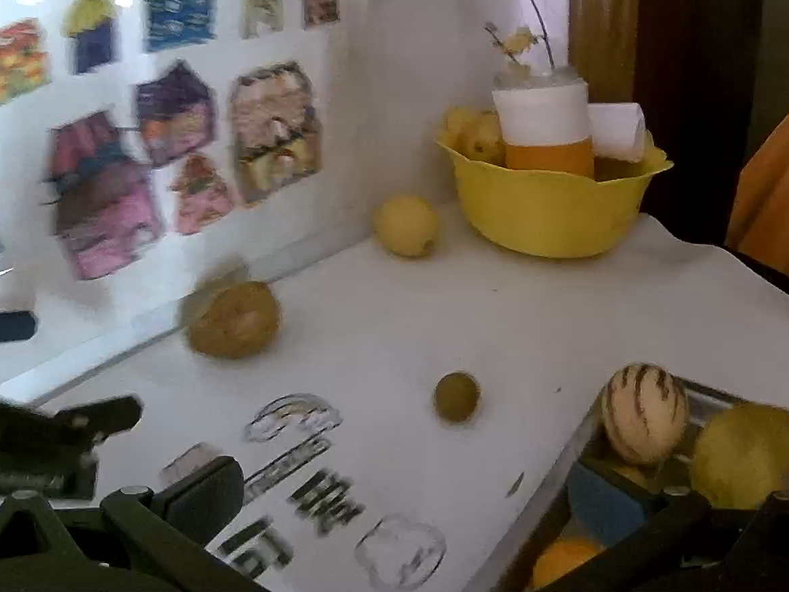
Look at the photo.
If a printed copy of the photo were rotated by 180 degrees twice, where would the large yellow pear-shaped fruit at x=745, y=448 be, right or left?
right
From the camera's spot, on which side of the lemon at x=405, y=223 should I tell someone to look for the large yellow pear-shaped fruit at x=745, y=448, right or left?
right
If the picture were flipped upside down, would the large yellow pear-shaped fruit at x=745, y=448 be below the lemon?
no
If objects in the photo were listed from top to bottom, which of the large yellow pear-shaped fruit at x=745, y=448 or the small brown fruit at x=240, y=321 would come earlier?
the small brown fruit
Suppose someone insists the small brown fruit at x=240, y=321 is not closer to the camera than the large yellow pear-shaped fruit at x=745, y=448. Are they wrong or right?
right
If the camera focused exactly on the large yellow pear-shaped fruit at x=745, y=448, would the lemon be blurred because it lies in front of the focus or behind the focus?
behind the focus
